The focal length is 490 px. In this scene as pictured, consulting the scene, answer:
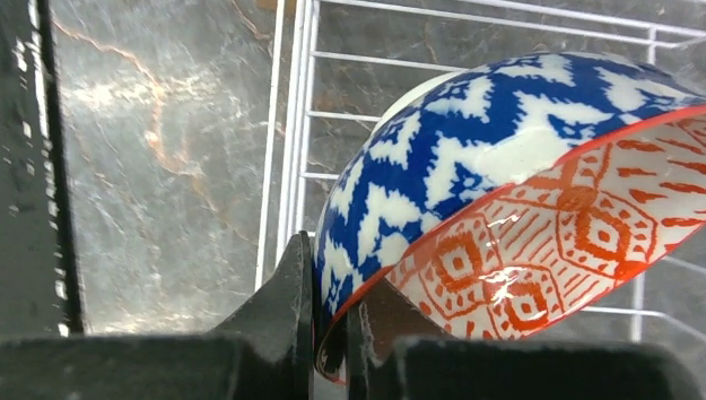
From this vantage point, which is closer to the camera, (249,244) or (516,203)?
(516,203)

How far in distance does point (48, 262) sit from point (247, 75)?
0.460 feet

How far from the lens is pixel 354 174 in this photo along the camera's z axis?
10.8cm

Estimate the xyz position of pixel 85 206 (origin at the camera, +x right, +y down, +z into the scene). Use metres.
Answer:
(-0.137, 0.003, 0.245)

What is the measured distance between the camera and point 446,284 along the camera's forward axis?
0.17m

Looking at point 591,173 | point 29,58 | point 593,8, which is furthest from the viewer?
point 593,8

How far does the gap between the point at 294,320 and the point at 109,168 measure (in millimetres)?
205

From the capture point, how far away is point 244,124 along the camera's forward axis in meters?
0.26

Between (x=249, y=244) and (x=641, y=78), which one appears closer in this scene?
(x=641, y=78)

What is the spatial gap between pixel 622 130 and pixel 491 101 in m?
0.02

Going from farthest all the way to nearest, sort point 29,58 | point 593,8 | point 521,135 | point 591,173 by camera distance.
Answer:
point 593,8
point 29,58
point 591,173
point 521,135

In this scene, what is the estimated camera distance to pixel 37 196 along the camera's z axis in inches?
9.45

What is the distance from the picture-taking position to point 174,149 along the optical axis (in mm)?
254

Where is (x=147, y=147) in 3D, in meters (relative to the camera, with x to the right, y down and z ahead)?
(-0.108, -0.028, 0.251)

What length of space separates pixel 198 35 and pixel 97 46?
0.05 m

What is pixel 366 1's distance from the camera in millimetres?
274

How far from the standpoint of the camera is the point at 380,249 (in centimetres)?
8.9

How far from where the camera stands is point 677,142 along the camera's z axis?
0.426ft

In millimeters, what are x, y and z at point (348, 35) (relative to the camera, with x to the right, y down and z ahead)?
(-3, -92, 272)

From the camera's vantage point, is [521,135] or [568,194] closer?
[521,135]

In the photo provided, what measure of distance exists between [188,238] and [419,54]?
0.540 ft

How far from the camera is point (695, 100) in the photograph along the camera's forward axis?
8.5cm

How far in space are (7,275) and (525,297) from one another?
0.24 meters
